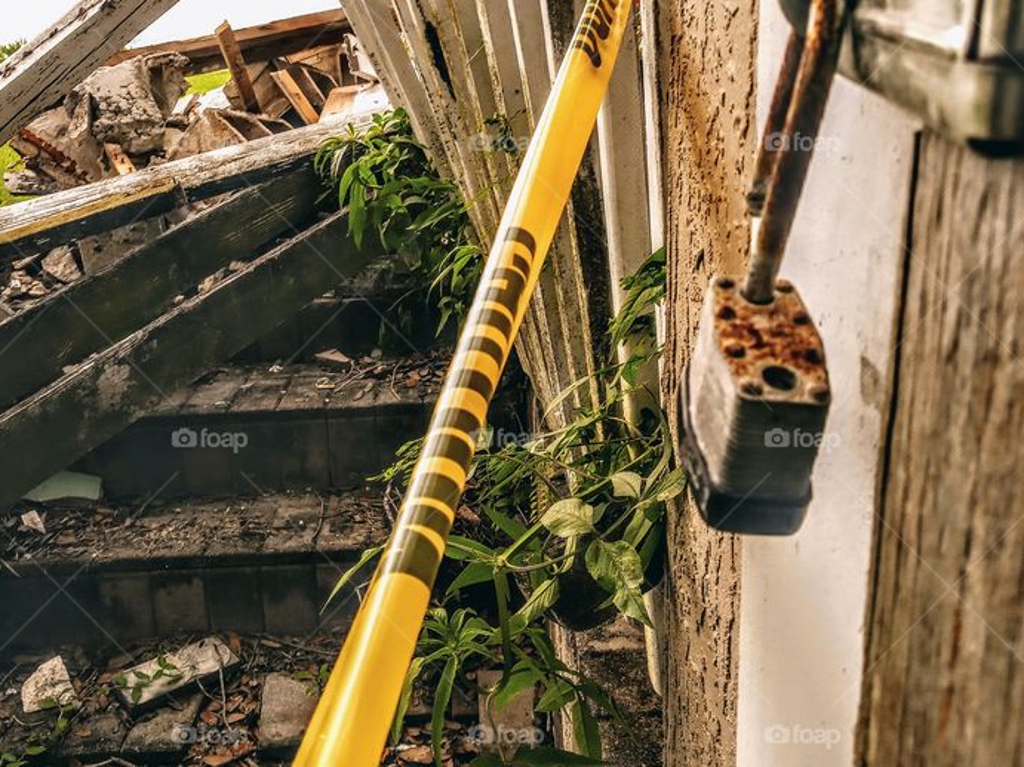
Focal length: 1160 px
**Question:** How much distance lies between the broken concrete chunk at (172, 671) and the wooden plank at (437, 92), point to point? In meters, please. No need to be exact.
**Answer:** 0.9 meters

